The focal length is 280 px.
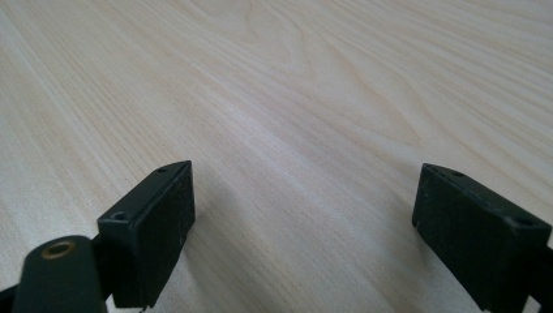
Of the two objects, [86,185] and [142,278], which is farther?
[86,185]

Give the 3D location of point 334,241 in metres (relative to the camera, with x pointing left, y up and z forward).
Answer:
(-0.021, -0.030, 0.100)

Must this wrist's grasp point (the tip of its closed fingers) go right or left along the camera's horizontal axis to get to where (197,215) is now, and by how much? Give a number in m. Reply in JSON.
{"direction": "left", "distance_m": 0.038}

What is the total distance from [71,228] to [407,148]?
0.13m

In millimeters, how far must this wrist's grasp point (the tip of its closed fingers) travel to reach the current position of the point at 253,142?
23

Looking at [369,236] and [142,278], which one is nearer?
[142,278]

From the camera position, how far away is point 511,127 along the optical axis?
0.407 ft

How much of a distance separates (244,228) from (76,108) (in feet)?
0.32

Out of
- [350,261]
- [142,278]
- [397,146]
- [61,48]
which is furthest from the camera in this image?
[61,48]

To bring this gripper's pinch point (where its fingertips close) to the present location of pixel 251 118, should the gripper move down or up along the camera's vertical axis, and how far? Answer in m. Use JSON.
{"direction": "up", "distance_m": 0.023}

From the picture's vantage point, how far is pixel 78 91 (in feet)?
0.43

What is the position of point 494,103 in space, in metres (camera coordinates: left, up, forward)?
(-0.101, 0.024, 0.130)

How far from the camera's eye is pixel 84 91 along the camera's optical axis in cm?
13.3

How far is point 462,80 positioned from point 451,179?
8.7cm

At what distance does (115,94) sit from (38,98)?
3.6 centimetres

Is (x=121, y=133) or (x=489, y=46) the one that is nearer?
(x=121, y=133)

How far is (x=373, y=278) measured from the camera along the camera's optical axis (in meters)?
0.10

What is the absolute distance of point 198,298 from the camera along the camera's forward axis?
0.299ft

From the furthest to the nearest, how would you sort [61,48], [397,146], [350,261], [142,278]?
[61,48], [397,146], [350,261], [142,278]

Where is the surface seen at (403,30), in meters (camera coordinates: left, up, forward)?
(-0.070, 0.069, 0.154)

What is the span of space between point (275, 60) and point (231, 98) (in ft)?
0.10

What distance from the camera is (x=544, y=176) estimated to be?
11.3 cm

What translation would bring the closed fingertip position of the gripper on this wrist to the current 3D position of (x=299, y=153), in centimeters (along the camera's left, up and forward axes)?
(-0.1, 0.8, 0.5)

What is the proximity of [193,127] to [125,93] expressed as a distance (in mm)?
39

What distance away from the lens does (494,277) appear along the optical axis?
62 mm

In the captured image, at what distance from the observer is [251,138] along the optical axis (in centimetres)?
12.0

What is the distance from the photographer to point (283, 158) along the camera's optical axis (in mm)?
116
